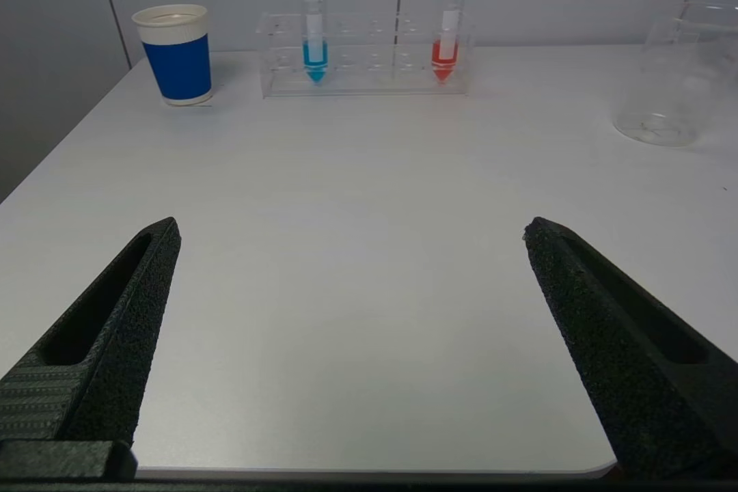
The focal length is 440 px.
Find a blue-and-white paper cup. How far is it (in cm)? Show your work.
Location: (172, 24)
Edge pixels: (147, 57), (208, 53)
Span in pixels = √((208 − 147)² + (57 − 53)²) = 61 px
Real span ≈ 6.5 cm
Distance = focal length × real span / span in pixels = 440 × 6.5 / 61 = 46.9 cm
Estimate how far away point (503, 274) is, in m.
0.290
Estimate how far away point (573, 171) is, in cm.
38.0
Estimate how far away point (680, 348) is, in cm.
7.8
